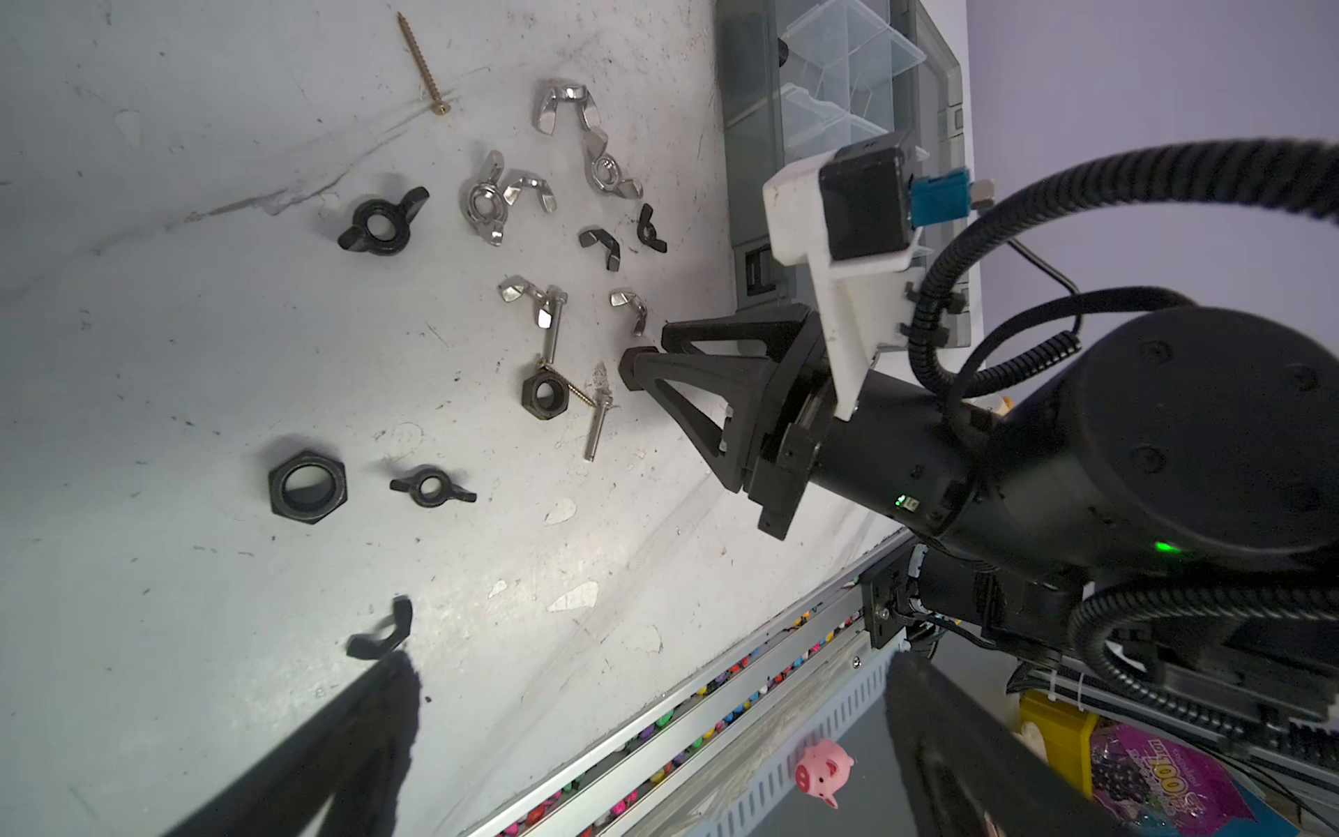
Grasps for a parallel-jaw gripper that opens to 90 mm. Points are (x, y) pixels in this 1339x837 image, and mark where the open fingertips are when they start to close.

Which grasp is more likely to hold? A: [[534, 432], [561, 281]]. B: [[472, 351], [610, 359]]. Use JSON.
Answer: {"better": "A", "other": "slips"}

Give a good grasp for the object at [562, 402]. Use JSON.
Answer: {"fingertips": [[483, 360], [600, 394]]}

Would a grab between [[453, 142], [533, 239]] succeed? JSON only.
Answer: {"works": true}

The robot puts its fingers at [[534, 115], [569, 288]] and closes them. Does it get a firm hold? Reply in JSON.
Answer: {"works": false, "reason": "slips"}

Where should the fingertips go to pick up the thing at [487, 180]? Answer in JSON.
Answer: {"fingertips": [[469, 136], [534, 233]]}

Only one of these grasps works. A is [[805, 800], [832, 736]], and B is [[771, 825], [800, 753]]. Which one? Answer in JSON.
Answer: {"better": "A", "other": "slips"}

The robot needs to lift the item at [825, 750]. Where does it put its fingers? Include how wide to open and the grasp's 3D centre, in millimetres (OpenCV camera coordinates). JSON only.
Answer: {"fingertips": [[799, 806], [827, 722]], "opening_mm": 61, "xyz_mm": [125, 263, 377]}

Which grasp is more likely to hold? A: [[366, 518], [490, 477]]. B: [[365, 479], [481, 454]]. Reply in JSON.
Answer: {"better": "A", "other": "slips"}

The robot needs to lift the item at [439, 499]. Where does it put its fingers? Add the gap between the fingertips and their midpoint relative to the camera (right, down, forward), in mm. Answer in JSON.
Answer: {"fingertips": [[376, 506], [479, 477]], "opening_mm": 43, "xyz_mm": [-101, 33, 209]}

